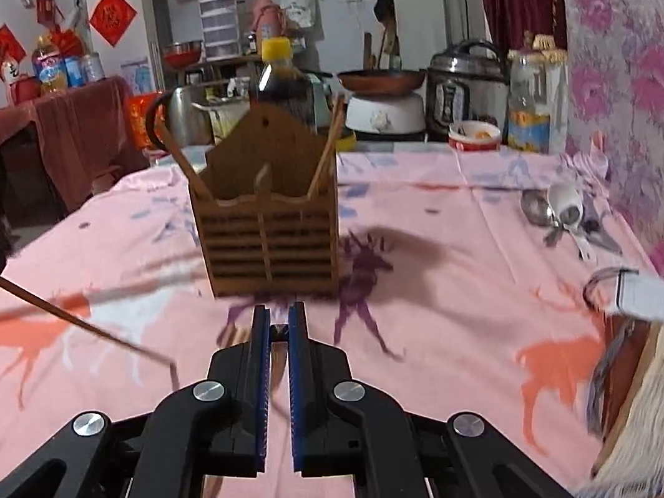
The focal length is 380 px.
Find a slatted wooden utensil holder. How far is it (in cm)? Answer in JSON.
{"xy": [264, 198], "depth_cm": 36.9}
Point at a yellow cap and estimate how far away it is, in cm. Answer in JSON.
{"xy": [278, 48], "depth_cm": 39.4}
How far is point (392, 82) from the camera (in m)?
0.912
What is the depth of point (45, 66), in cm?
160.7
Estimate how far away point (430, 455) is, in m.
0.063
